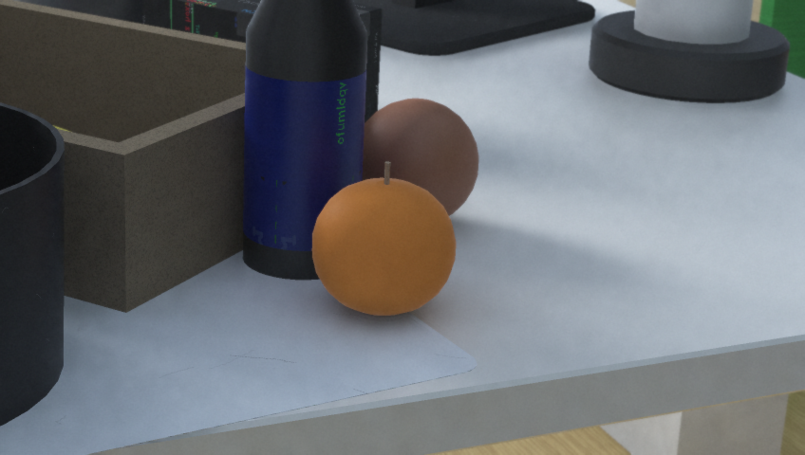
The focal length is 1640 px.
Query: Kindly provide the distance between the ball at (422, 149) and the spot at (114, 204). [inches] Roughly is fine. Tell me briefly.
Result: Around 7 inches.
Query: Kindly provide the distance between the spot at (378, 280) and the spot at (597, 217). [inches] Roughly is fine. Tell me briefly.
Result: Around 8 inches.
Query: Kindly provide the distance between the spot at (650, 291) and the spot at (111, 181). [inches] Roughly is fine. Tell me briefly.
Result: Around 10 inches.
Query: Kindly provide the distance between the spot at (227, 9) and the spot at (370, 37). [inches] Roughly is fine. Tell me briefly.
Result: Around 4 inches.
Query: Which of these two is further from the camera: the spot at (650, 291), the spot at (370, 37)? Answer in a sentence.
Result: I think the spot at (370, 37).
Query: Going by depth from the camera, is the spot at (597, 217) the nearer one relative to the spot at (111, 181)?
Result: no
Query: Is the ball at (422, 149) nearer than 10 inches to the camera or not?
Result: no
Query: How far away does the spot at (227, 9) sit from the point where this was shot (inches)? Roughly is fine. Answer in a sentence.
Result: The camera is 39 inches from the spot at (227, 9).
